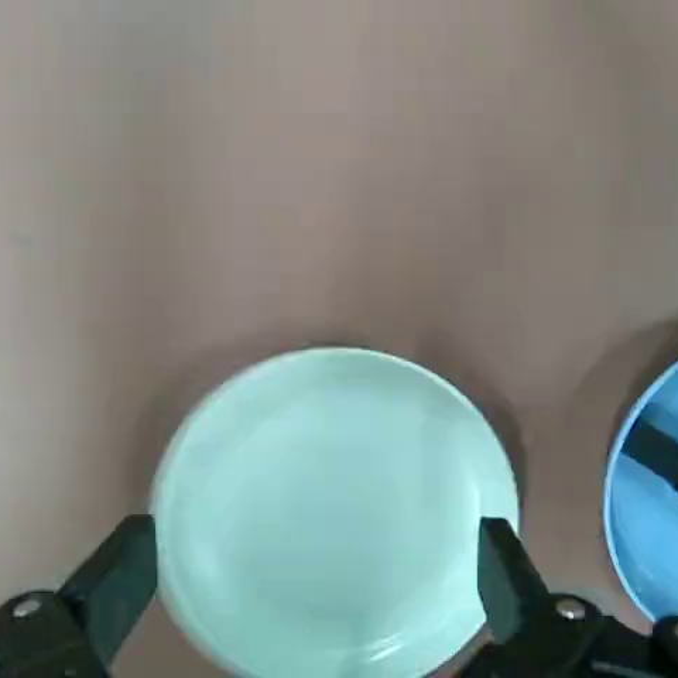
**Question:** The green IKEA plate located at <324, 490>: nearer than 90 mm to the end effector's fingertips?
**Answer:** no

